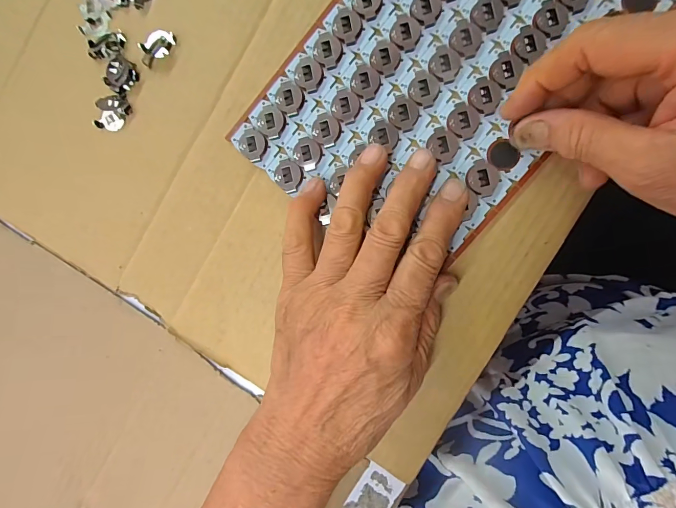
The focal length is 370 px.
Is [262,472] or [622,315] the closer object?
[262,472]

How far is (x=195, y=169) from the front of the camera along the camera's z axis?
0.772 ft

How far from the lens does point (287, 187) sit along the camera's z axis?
0.738ft

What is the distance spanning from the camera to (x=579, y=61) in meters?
0.157

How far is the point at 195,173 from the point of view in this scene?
0.235m

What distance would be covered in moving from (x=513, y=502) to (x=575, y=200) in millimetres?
167

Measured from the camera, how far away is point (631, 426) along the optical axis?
0.184 metres

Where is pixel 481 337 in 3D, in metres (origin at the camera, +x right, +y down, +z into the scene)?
(0.085, 0.050, 0.217)

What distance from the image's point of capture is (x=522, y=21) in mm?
208

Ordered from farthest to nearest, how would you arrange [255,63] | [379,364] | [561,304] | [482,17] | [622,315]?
[561,304], [622,315], [255,63], [482,17], [379,364]

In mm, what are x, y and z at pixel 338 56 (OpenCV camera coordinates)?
(0, -118, 219)

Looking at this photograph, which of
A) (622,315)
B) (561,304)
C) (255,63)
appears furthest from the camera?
(561,304)

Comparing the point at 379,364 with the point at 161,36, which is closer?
the point at 379,364

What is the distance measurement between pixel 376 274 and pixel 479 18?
0.159m

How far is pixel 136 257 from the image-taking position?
9.52 inches

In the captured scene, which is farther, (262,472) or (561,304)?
(561,304)

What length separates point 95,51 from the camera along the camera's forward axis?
243mm

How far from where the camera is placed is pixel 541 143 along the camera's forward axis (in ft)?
0.617

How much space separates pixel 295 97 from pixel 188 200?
9.5 cm

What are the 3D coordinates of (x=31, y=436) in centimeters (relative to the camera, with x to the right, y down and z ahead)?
(-38.6, 23.0, 46.0)

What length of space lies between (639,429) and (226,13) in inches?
13.14

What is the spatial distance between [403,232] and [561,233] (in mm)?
97

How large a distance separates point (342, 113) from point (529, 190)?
0.118 m
